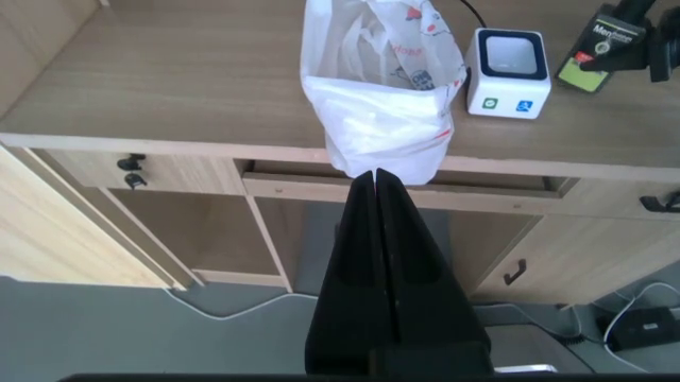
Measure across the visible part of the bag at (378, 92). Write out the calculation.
Actual size ≈ 16.2 cm
Edge pixels: (305, 92), (457, 92)
Size in pixels = 457 − 305 = 152 px
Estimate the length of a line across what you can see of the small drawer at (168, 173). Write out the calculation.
Actual size ≈ 27.4 cm
Edge pixels: (66, 169), (239, 176)
Size in pixels = √((239 − 66)² + (176 − 169)²) = 173 px
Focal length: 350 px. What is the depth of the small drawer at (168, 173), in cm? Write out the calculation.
Depth = focal length × actual size ÷ size in pixels = 350 × 27.4 ÷ 173 = 55.4 cm
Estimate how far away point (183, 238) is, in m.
0.884
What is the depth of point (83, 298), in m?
1.033
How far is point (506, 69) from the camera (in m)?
0.435
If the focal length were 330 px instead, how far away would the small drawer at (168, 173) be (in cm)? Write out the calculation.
Depth = focal length × actual size ÷ size in pixels = 330 × 27.4 ÷ 173 = 52.3 cm
